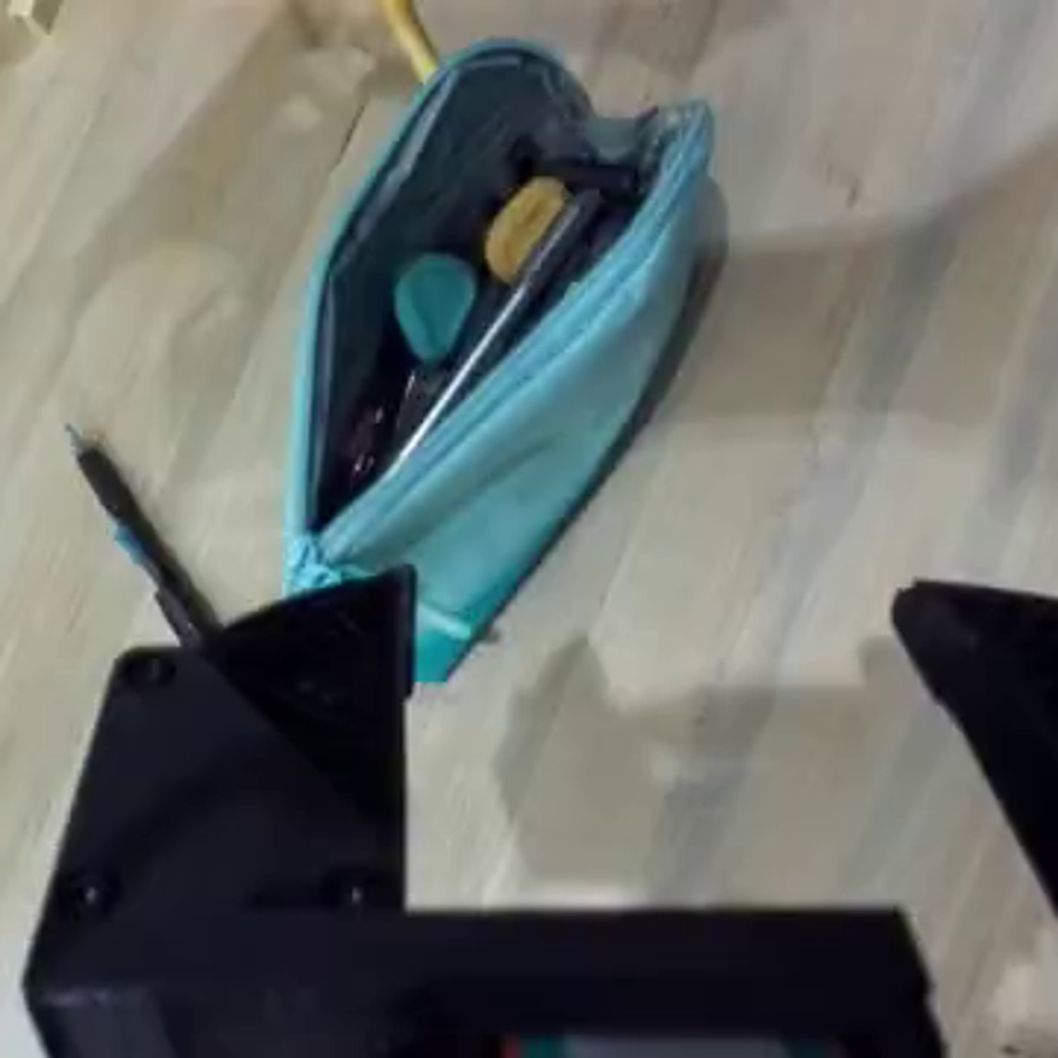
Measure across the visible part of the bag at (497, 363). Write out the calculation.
Real size ≈ 12.0 cm
Opposite edges: (311, 283), (632, 422)
Size in pixels = √((632 - 311)² + (422 - 283)²) = 350 px
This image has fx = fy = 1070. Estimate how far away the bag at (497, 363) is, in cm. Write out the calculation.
Distance = focal length × real size / size in pixels = 1070 × 12.0 / 350 = 36.7 cm
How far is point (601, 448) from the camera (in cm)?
37.8
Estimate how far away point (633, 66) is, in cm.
43.8
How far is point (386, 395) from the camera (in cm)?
40.6
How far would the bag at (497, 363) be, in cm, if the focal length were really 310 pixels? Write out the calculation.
Distance = focal length × real size / size in pixels = 310 × 12.0 / 350 = 10.6 cm
